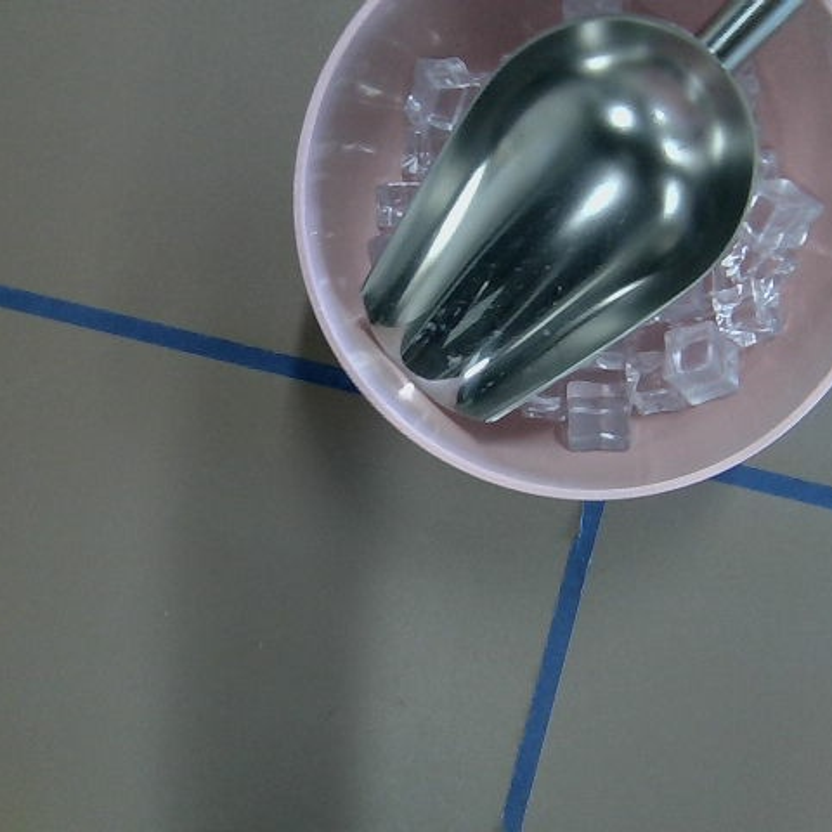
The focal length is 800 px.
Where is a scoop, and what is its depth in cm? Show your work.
Position in the image: (571, 191)
Opposite edges: (473, 104), (711, 262)
Size in the image = sqrt((711 - 473)**2 + (262 - 104)**2) = 286 px
True size ~ 9.6 cm
Distance = focal length * true size / size in the image = 800 * 9.6 / 286 = 26.9 cm
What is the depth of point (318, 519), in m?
0.369
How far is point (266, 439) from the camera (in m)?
0.368
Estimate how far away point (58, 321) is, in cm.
36.8
